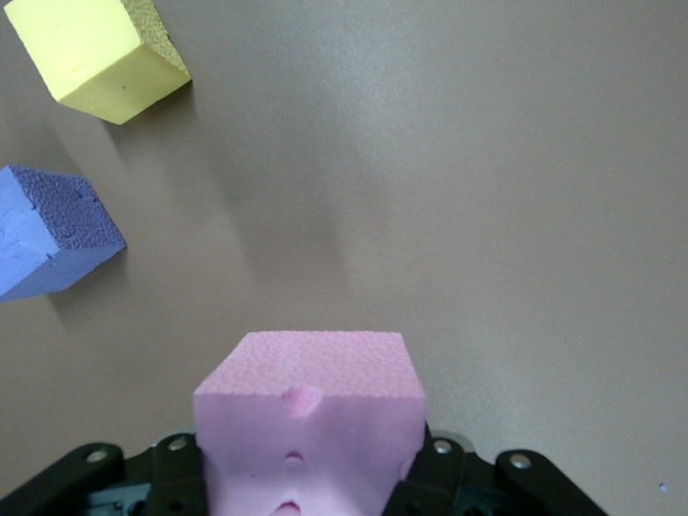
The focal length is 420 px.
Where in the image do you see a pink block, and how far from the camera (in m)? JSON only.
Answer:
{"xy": [310, 413], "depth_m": 0.098}

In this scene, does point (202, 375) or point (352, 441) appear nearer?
point (352, 441)

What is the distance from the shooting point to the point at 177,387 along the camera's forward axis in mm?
310

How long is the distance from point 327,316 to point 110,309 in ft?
0.53

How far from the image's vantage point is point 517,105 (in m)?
0.27

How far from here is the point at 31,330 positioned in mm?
315

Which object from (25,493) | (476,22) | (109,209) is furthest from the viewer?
(109,209)

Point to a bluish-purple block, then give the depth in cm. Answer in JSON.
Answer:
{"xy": [48, 230], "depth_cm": 24.0}

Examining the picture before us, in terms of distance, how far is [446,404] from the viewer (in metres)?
0.29

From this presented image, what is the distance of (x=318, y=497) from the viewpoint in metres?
0.10

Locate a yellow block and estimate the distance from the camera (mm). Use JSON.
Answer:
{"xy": [102, 48], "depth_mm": 228}

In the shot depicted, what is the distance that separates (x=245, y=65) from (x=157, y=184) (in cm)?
10.3

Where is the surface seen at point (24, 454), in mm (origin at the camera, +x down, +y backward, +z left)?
(152, -328, 256)

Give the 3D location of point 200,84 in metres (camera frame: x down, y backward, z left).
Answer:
(-0.122, -0.283, 0.100)

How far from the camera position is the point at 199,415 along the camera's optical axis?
9.8 cm

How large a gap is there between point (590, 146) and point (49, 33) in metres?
0.33

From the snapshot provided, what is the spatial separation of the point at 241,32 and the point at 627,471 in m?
0.40

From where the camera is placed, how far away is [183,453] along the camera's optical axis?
94 millimetres

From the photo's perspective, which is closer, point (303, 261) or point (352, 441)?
point (352, 441)

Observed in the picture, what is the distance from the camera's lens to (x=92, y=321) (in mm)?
310
